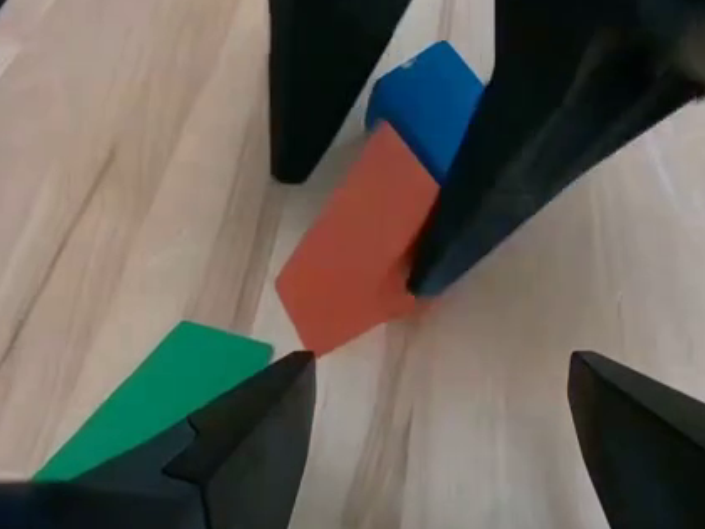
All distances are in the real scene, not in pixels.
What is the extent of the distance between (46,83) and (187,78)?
0.199 feet

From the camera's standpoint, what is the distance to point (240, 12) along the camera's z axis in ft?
0.775

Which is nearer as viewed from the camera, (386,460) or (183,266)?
(386,460)

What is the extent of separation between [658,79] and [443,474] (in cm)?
9.3

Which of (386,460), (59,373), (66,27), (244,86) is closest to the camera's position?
(386,460)

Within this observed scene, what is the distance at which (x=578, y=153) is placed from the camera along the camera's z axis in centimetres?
10.1

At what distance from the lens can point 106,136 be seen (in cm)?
20.7

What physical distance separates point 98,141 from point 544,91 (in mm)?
170

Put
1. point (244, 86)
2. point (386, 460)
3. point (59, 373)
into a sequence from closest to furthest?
point (386, 460) < point (59, 373) < point (244, 86)

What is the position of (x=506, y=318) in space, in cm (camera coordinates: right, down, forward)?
(4.1, 1.4, 14.2)

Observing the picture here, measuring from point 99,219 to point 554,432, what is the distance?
153 mm

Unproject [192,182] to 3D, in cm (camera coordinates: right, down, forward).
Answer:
(-5.3, -2.7, 18.7)

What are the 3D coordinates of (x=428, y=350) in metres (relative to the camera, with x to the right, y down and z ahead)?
(0.020, 0.022, 0.141)

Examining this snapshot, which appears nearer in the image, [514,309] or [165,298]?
[514,309]

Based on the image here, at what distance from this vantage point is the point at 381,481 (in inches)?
4.96

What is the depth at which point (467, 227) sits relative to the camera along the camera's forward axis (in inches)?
4.35

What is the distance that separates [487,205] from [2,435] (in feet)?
0.452

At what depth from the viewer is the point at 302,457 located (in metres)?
0.096

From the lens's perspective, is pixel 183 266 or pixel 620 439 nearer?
pixel 620 439

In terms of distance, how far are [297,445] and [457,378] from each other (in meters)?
0.055

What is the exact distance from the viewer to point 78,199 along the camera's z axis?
0.192 meters

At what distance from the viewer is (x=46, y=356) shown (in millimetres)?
159

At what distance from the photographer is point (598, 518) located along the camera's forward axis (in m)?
0.114
